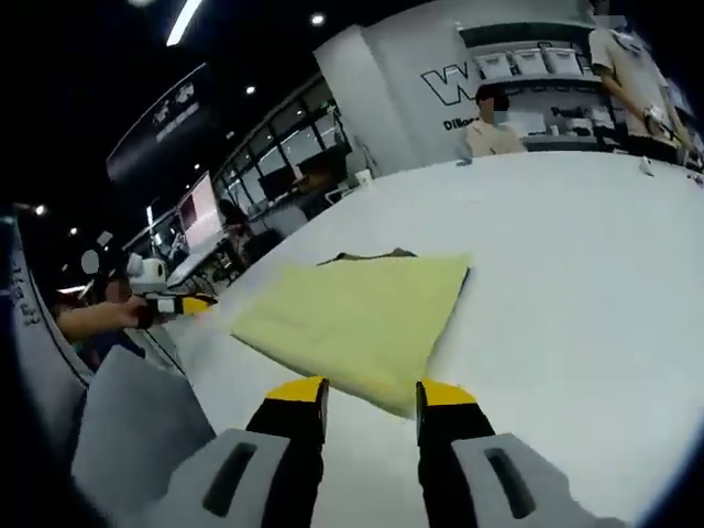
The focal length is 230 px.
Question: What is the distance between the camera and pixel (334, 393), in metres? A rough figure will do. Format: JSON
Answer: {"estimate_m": 0.15}

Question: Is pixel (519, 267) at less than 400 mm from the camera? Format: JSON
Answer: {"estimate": true}

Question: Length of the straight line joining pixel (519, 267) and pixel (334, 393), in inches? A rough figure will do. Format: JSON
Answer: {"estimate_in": 7}

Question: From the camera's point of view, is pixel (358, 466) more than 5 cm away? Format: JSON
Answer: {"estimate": true}

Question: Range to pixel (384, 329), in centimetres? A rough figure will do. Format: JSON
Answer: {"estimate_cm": 17}

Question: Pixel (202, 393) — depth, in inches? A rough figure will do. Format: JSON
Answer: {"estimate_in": 8}

